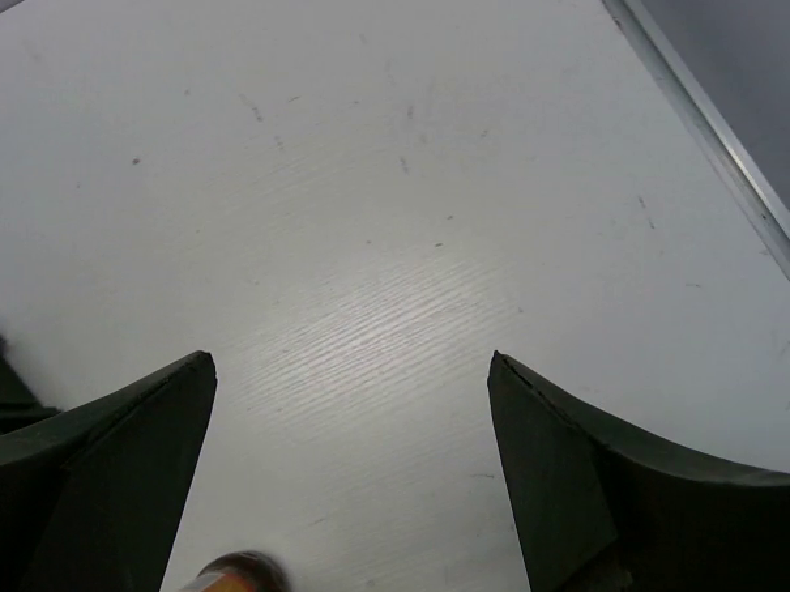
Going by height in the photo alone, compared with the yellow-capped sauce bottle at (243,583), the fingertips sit higher.
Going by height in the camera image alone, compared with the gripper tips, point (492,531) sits lower.
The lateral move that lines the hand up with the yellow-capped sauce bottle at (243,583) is 72 mm to the left.
